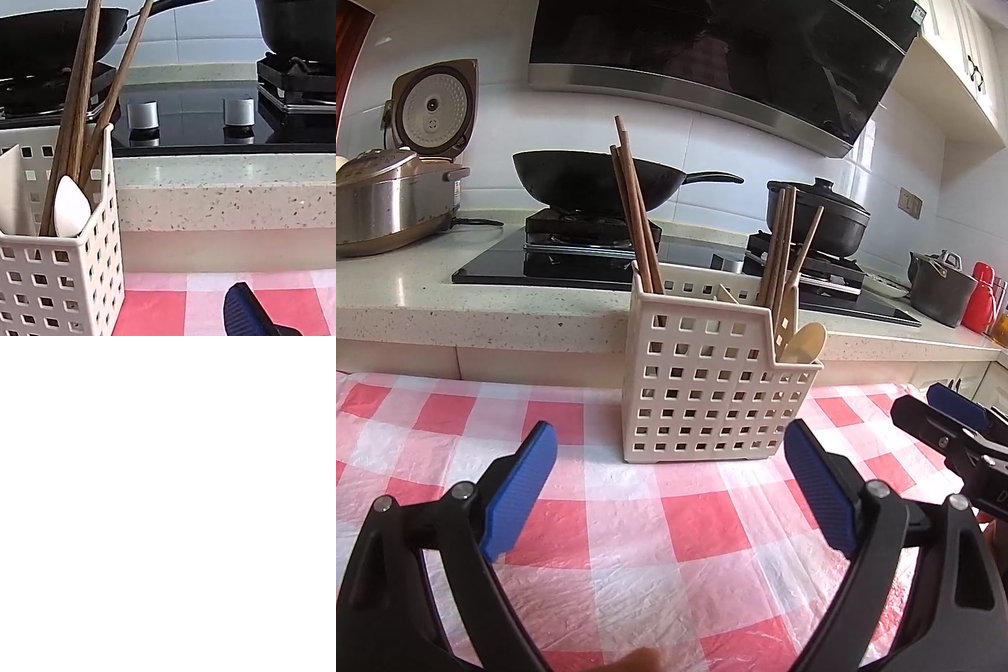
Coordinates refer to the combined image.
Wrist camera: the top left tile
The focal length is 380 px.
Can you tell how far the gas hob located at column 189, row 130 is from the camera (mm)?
408 millimetres
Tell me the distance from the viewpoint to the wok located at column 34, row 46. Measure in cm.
45 centimetres
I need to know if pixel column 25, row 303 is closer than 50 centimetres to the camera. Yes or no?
yes
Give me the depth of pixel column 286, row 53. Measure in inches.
20 inches
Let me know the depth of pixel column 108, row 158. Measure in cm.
24 centimetres
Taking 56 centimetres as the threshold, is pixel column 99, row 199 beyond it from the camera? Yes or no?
no
